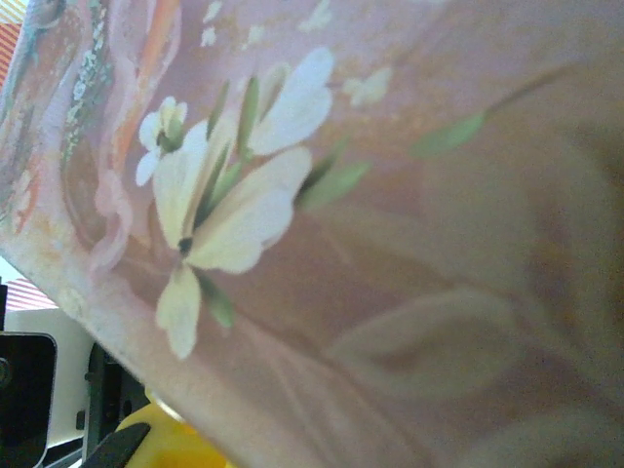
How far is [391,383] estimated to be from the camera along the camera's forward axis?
2.42 inches

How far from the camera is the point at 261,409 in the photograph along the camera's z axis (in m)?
0.066

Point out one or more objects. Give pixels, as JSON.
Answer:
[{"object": "tin", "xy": [390, 244]}]

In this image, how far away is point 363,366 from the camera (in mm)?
63
